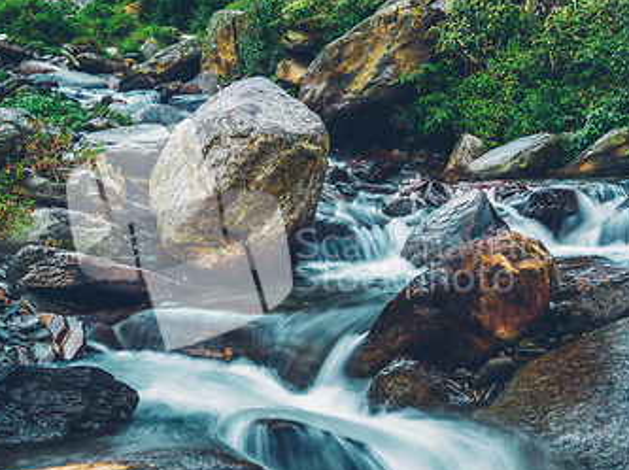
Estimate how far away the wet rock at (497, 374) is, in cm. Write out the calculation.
Edges: (473, 377), (518, 365)
Real size ≈ 37.2 cm
Size in pixels = √((518 − 473)² + (377 − 365)²) = 47 px
Focal length ≈ 520 px
Distance from the camera = focal length × real size ÷ size in pixels = 520 × 37.2 ÷ 47 = 411.6 cm
